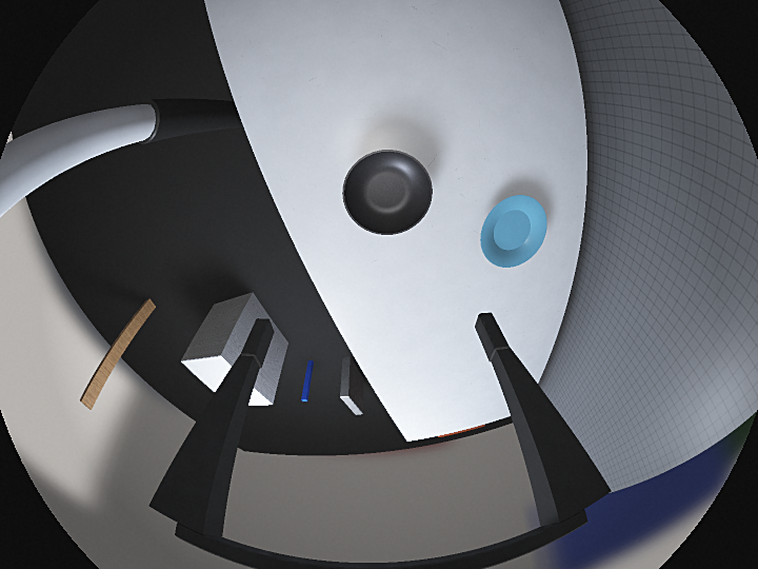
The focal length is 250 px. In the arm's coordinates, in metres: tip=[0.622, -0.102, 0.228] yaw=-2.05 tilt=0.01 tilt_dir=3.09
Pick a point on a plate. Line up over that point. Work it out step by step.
Plate: at (513, 231)
Where the gripper would land: (369, 183)
Offset right in the picture ≈ 0.281 m
Offset up in the picture ≈ -0.083 m
Picture right, in the arm's axes = (cos(yaw), sin(yaw)) = (cos(-2.05), sin(-2.05)) = (-0.461, -0.887)
Picture up, in the arm's axes = (-sin(yaw), cos(yaw)) = (0.887, -0.461)
Move = offset right × picture right + offset up × picture up = 0.281 × (-0.461, -0.887) + (-0.083) × (0.887, -0.461) = (-0.203, -0.211) m
Target = tip + move = (0.622, -0.102) + (-0.203, -0.211) = (0.419, -0.313) m
Distance to move = √((-0.203)² + (-0.211)²) = 0.293 m
Lined up already (within 0.02 m)? 0.293 ≥ 0.02, so no
